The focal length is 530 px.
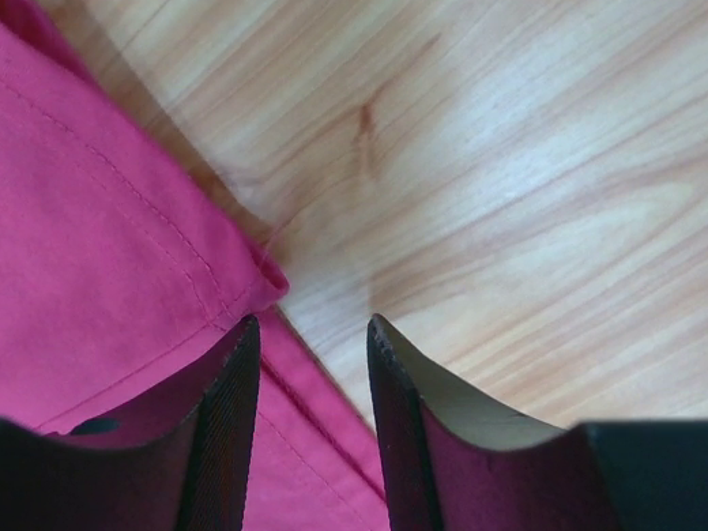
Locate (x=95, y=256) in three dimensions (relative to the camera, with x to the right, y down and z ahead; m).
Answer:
(-0.073, -0.003, 0.144)

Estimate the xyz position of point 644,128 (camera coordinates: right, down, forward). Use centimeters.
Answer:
(6.9, -3.3, 12.9)

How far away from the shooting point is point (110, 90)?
127 mm

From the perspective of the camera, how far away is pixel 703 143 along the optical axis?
0.429ft

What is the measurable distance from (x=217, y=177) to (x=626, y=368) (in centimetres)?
13.0

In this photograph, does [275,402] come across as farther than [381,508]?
No

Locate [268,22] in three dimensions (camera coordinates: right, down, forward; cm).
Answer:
(-2.0, -5.6, 12.0)

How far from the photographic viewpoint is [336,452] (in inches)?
6.89

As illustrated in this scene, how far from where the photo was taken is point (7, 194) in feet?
0.447

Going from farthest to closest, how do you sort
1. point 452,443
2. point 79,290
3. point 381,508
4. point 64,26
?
point 381,508, point 79,290, point 64,26, point 452,443

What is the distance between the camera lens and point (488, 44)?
12.1 centimetres

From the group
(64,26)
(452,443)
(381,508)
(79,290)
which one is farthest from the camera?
(381,508)

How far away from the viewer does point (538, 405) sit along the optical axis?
166 millimetres

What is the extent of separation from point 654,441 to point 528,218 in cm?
11.1

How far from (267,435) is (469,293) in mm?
81

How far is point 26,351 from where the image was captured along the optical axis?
0.528 ft

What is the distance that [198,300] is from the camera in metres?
0.147

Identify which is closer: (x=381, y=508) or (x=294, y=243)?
(x=294, y=243)

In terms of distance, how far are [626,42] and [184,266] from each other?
0.396ft

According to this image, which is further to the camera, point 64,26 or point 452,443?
point 64,26

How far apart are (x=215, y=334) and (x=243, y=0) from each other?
89mm

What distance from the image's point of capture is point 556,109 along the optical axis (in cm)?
12.8

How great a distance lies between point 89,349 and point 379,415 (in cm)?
9.4
